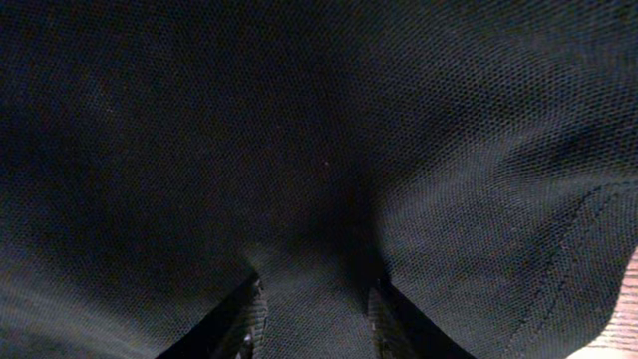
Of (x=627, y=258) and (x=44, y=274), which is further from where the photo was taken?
(x=44, y=274)

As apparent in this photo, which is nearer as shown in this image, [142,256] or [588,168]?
[588,168]

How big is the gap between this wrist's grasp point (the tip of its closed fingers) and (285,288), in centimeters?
1.0

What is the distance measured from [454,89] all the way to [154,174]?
79 millimetres

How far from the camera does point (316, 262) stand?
93 mm

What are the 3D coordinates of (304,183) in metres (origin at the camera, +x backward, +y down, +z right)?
(-0.085, 0.001, -0.003)

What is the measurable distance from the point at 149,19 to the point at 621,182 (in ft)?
0.38

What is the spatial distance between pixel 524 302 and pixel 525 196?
3.3 cm

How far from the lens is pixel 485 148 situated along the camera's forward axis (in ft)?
0.25

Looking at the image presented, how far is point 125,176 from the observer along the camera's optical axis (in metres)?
0.09

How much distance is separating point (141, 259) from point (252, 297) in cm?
3.9

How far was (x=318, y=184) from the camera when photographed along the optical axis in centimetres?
8.4

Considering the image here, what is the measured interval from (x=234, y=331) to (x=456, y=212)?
62 millimetres

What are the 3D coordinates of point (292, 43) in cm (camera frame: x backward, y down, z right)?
(-7.0, -2.9, -0.5)

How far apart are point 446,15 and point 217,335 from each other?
0.08 m

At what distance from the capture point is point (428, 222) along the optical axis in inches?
3.38

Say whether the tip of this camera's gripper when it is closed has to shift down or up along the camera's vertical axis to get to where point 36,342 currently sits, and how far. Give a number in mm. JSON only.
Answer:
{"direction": "down", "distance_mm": 27}

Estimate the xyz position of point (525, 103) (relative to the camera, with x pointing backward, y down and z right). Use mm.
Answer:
(-72, -17, 47)

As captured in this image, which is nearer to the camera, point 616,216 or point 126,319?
point 616,216

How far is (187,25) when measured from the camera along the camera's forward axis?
0.232 ft

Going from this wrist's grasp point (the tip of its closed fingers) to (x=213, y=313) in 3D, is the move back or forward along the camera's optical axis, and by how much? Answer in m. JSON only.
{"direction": "back", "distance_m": 0.025}

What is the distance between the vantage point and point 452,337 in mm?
99

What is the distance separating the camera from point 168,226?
94 mm

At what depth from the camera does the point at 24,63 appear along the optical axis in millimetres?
78

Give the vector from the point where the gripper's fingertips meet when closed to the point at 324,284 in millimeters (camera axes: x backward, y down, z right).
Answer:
(-1, -3, 3)
